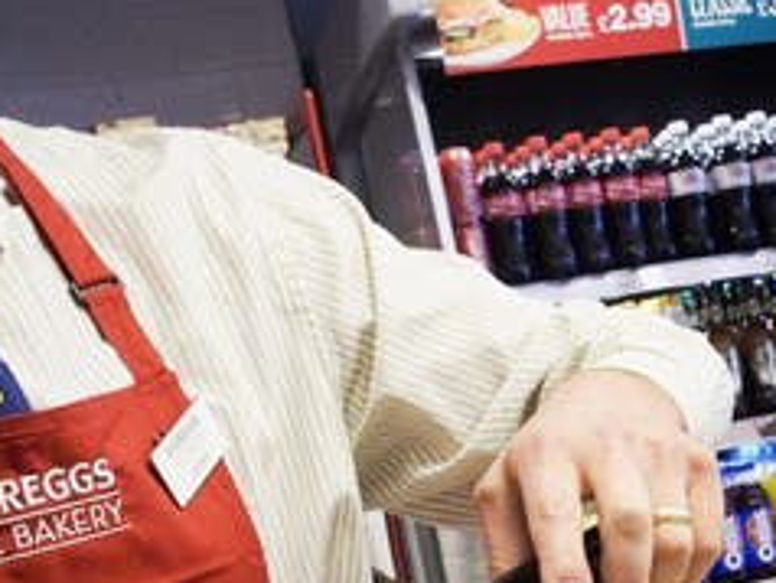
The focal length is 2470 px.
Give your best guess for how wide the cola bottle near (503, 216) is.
0.2 ft.
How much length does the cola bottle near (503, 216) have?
0.7 ft.
